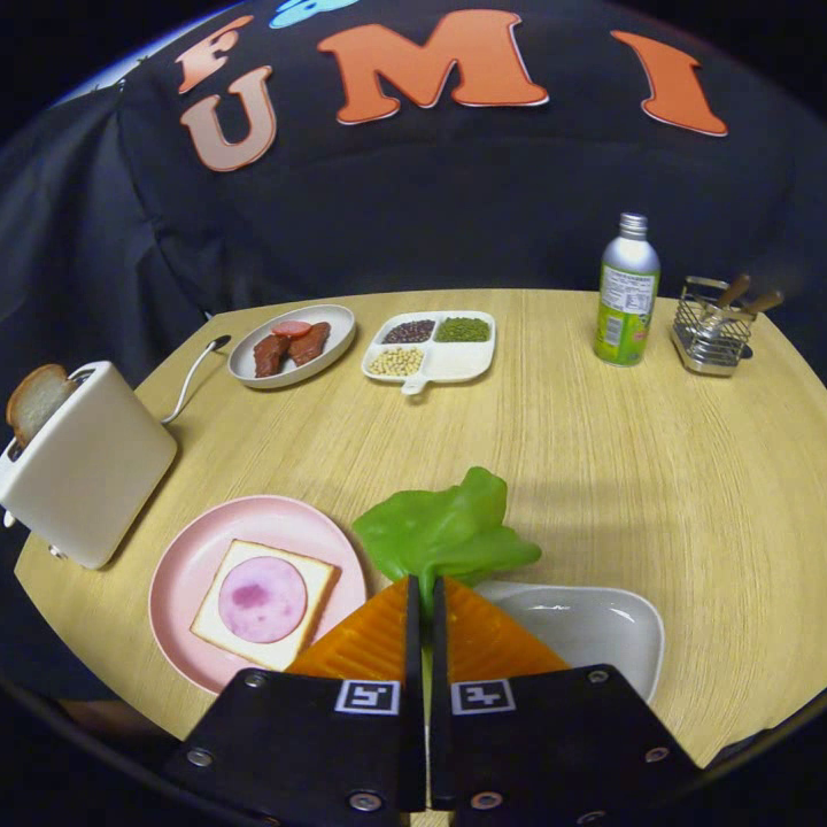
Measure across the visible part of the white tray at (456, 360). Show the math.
Actual size ≈ 16.1 cm
Edge pixels: (363, 357), (494, 347)
Apparent size = √((494 − 363)² + (357 − 347)²) = 131 px
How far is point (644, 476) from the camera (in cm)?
27.7
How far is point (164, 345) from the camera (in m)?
0.908
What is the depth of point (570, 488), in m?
0.286
